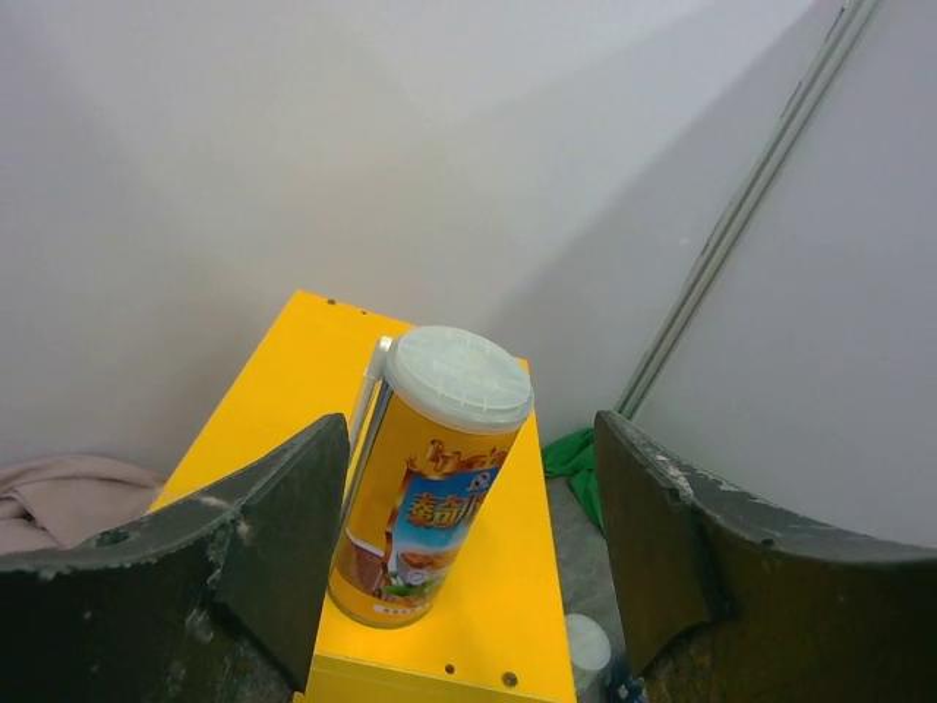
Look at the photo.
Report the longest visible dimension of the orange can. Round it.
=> 15 centimeters
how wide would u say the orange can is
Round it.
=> 6 centimeters
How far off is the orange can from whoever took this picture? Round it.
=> 22 centimeters
